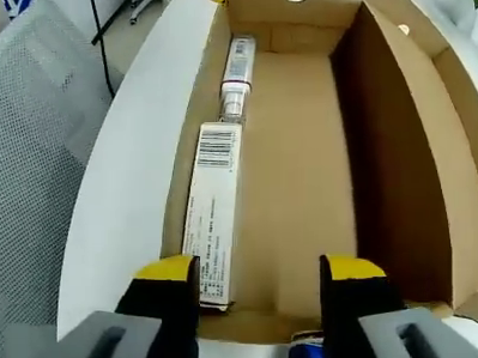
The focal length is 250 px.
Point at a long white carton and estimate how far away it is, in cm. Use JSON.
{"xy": [213, 212], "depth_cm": 14.1}
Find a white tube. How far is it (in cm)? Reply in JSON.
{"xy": [237, 73], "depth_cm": 24.2}
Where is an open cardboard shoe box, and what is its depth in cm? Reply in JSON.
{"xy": [294, 152], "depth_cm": 23.0}
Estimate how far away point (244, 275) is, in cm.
17.5
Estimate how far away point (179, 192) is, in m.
0.136
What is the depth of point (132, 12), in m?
1.770
